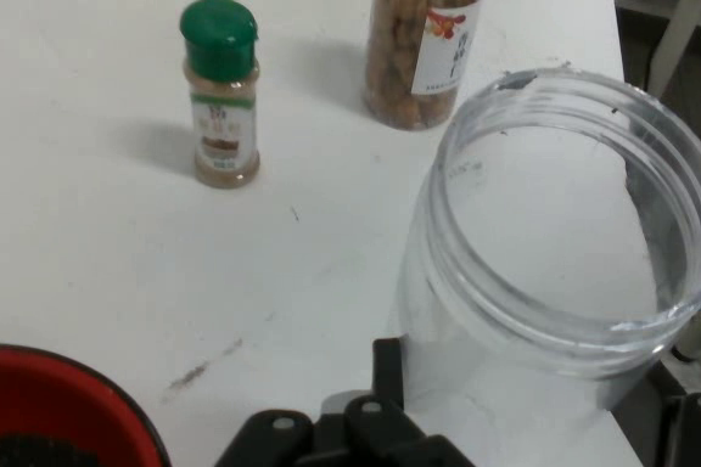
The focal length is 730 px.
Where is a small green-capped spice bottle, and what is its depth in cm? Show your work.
Location: (217, 27)
Edges: (191, 96), (255, 90)
Span in the image = √((255 - 191)² + (96 - 90)²) = 64 px
True span ≈ 3.2 cm
Depth = focal length · true span / span in the image = 730 · 3.2 / 64 = 36.5 cm
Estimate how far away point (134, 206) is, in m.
0.409
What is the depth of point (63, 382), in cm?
28.2
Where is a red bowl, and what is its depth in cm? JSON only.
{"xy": [55, 398], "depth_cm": 28.8}
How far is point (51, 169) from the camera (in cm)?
41.5
